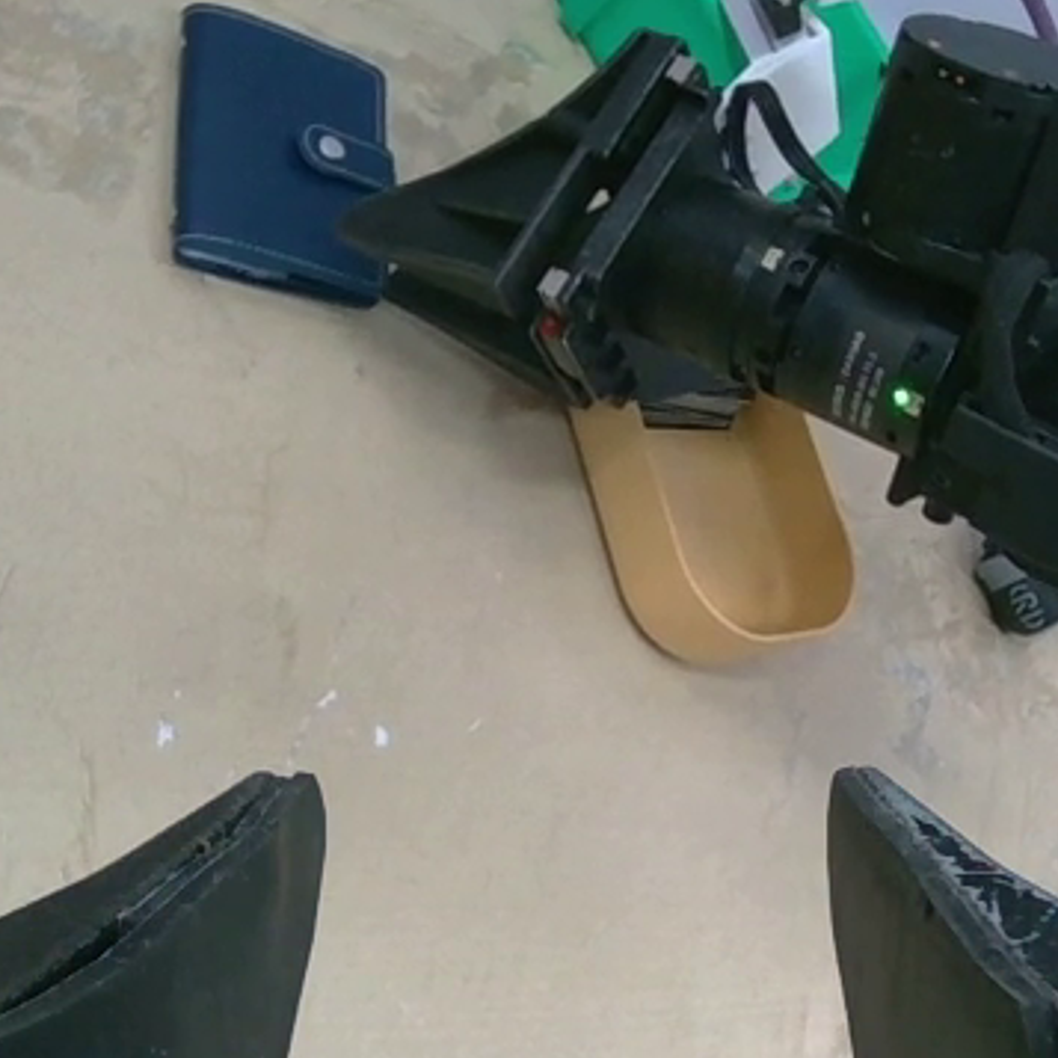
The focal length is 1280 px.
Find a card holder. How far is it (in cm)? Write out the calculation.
Location: (283, 158)
Edges: (179, 151), (392, 160)
Size in the image = sqrt((392 - 179)^2 + (160 - 151)^2) = 213 px
Actual size: about 7.9 cm
Depth = focal length * actual size / size in the image = 1280 * 7.9 / 213 = 47.5 cm
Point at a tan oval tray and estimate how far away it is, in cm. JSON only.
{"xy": [718, 514], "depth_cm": 54.9}
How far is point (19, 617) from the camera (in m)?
0.362
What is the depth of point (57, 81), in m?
0.429
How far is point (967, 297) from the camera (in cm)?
36.1
